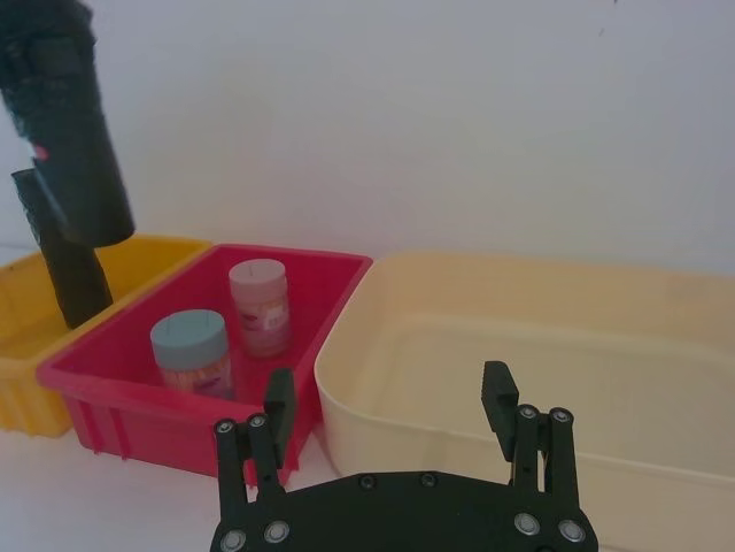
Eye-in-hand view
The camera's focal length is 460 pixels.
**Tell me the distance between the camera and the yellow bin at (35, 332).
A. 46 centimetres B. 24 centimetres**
A.

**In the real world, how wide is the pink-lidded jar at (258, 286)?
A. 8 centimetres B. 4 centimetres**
B.

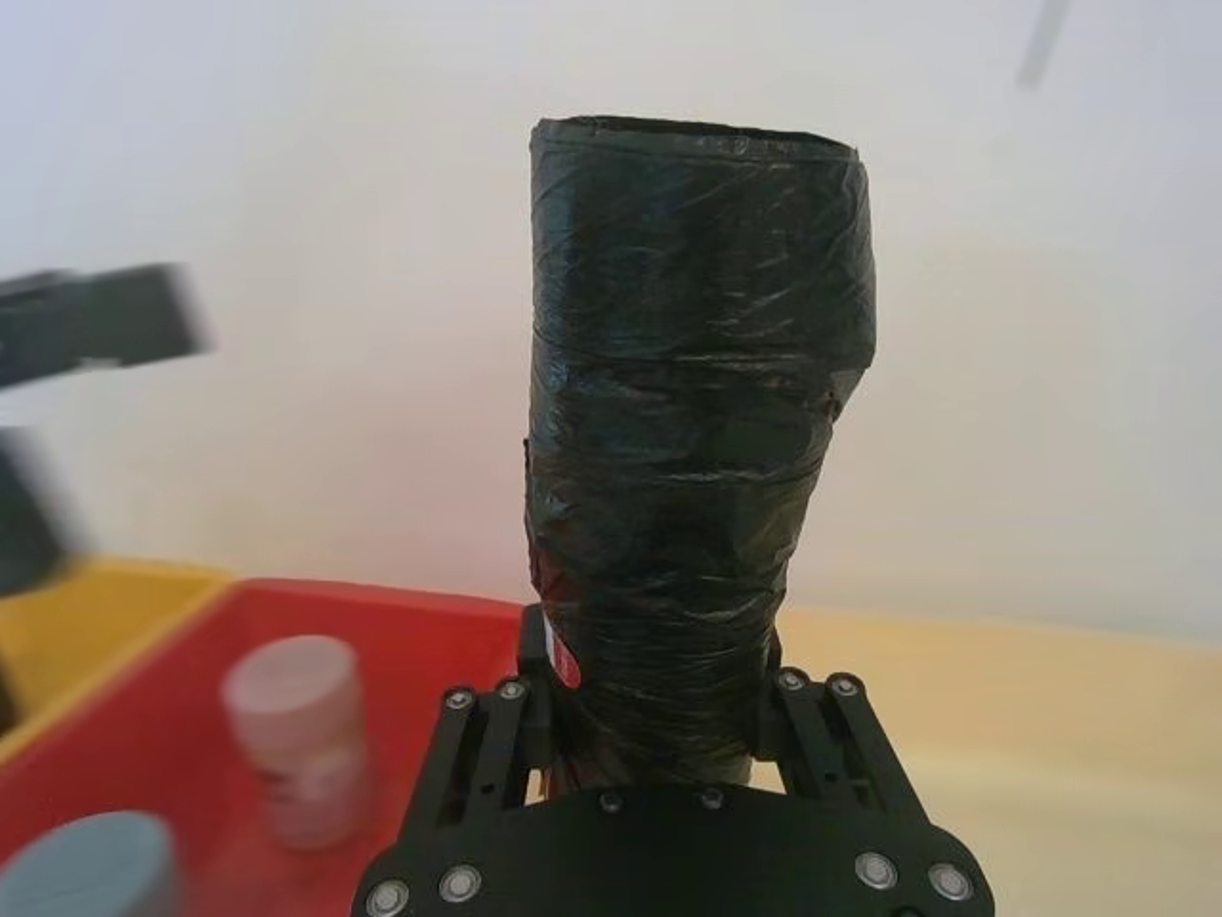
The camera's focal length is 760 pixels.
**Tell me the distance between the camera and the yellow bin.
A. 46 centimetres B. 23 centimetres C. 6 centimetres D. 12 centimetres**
A.

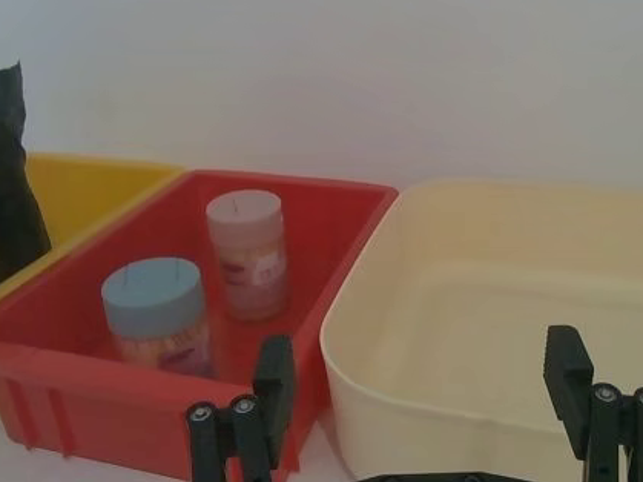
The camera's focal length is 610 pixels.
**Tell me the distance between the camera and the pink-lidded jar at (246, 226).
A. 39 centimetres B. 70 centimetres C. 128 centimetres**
A.

